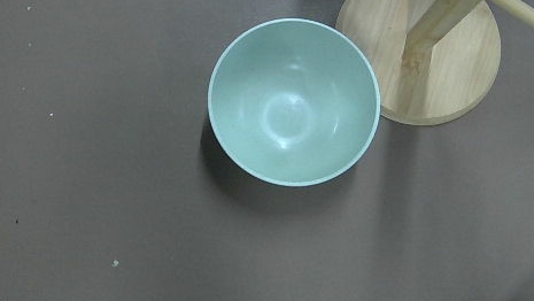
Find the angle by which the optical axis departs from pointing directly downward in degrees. 8 deg.
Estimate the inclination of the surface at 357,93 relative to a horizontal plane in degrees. 57 deg.
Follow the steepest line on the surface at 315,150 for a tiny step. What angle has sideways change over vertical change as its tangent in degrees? 49 deg.
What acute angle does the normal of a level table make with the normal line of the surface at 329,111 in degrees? 28 deg.
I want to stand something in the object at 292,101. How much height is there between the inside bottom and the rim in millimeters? 45 mm.
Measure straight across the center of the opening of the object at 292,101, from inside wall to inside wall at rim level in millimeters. 125 mm.
